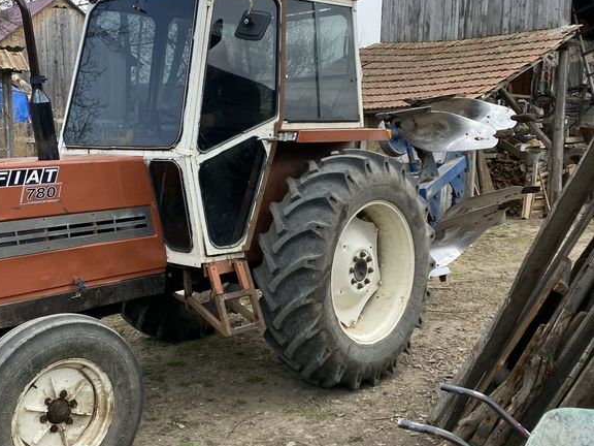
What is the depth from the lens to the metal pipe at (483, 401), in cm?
275.6
